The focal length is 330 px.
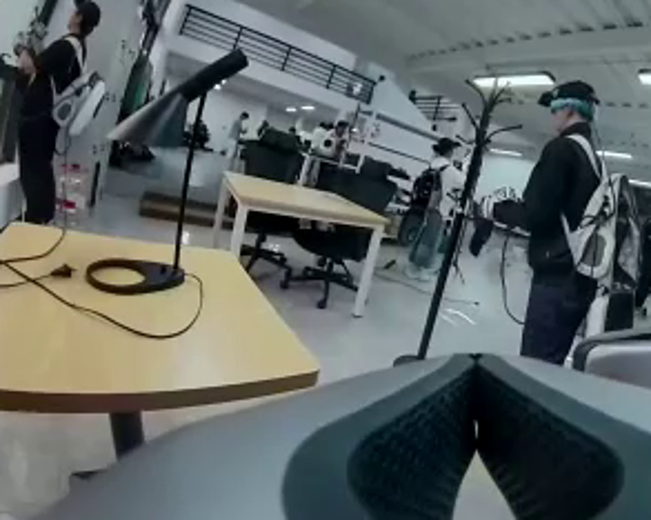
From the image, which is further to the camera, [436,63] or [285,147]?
[436,63]

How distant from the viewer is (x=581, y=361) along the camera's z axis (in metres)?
0.14

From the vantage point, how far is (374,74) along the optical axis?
17.806 ft

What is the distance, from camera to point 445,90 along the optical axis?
421.5cm

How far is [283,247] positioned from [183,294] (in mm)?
2983

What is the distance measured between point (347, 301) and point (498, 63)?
9.847ft

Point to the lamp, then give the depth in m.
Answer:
[181,96], 0.657 m

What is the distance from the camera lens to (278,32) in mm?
5541

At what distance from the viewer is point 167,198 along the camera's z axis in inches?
157.24

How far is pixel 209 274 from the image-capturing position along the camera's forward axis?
0.91 meters

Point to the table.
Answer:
(118, 343)

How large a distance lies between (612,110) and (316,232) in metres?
4.36

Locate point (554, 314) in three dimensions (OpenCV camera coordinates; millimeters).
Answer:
(791, 234, 1024)

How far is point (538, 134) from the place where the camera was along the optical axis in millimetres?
4224

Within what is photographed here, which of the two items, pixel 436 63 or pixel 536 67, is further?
pixel 436 63

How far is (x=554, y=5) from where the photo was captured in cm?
179.9

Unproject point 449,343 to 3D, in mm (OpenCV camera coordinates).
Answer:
(890, 658, 2434)

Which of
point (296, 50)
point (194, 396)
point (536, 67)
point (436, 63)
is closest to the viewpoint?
point (194, 396)

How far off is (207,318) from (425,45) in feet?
14.55
